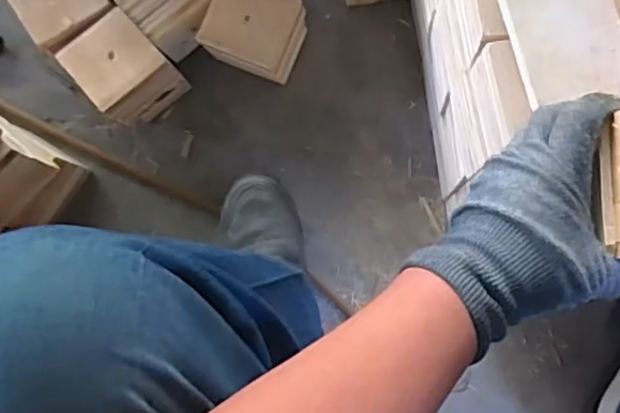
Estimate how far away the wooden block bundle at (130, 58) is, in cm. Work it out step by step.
Edge pixels: (86, 28), (159, 114)
True span ≈ 13.4 cm
Apparent span = √((159 - 86)² + (114 - 28)²) = 113 px
Focal length ≈ 620 px
Distance = focal length × true span / apparent span = 620 × 13.4 / 113 = 73.5 cm
